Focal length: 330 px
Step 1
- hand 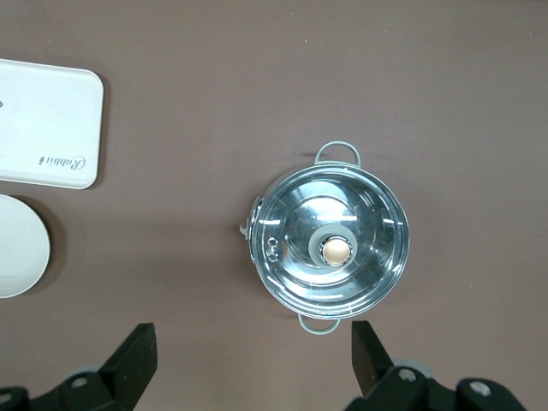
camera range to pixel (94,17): 603mm
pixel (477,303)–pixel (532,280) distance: 116mm
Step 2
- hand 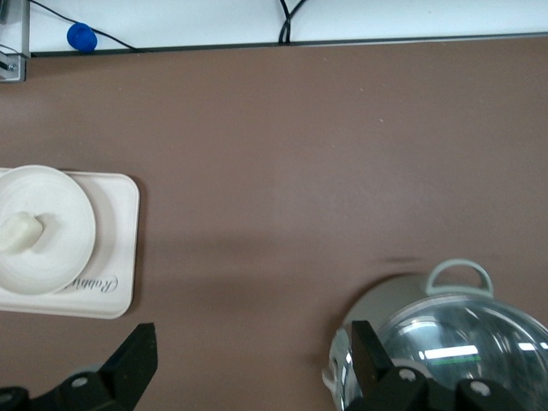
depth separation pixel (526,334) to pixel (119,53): 166mm
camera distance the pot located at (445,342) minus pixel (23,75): -97mm
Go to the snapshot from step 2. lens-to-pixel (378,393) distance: 93mm
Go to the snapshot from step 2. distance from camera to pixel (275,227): 499mm
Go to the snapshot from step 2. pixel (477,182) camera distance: 482mm
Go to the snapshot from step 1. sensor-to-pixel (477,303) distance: 651mm
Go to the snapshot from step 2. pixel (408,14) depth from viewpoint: 499mm
